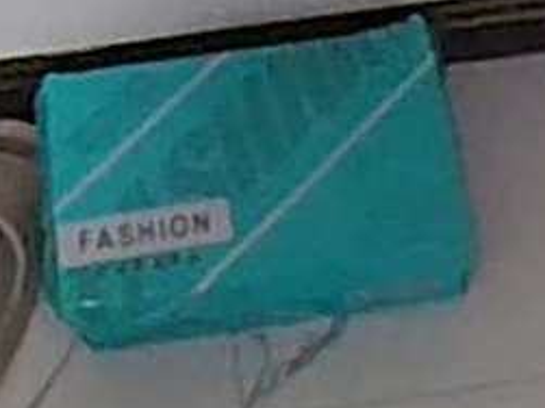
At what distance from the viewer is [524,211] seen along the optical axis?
139.6 cm

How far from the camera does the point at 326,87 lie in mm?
1346

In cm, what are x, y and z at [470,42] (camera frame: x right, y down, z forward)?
(18.0, -14.7, 145.4)

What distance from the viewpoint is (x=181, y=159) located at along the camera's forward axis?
131.8 cm

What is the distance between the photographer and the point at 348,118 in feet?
4.383

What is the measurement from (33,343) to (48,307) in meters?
0.034

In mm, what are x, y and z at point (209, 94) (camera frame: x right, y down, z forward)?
(-52, -92, 1344)

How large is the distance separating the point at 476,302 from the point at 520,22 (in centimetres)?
26.4

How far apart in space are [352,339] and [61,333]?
0.246 meters

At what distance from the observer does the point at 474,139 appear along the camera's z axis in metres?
1.432

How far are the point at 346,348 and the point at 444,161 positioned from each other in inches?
6.99

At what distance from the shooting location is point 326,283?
134.6cm

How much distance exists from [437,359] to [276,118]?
243 mm

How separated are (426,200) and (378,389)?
0.537ft

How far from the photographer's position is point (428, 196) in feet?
4.425

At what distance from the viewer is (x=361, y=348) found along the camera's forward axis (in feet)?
4.428

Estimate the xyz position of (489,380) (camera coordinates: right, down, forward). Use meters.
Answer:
(0.181, 0.148, 1.334)

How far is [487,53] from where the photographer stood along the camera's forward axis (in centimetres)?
145.3
